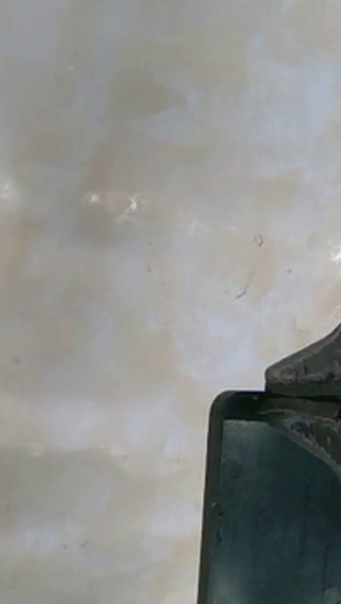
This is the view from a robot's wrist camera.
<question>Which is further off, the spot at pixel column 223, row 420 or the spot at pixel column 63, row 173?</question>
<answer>the spot at pixel column 63, row 173</answer>
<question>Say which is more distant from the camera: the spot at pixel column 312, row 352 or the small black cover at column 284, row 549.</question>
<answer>the small black cover at column 284, row 549</answer>
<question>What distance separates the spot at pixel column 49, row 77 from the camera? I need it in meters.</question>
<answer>approximately 0.196 m</answer>
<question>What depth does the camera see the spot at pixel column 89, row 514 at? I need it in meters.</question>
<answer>approximately 0.243 m</answer>
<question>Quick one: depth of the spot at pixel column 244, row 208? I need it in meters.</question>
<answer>approximately 0.230 m</answer>
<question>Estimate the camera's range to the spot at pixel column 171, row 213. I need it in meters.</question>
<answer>approximately 0.221 m</answer>
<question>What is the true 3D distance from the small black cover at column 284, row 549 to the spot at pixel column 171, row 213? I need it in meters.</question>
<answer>approximately 0.108 m</answer>
